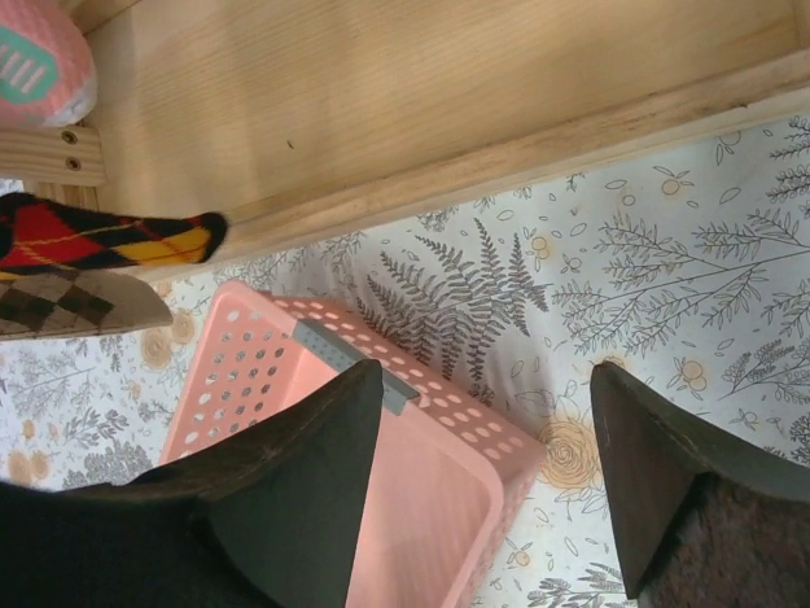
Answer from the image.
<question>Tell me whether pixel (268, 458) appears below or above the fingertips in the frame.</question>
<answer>below</answer>
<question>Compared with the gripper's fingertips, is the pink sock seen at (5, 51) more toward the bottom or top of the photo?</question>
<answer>top</answer>
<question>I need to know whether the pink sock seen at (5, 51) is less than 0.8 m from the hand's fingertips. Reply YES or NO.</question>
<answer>YES</answer>
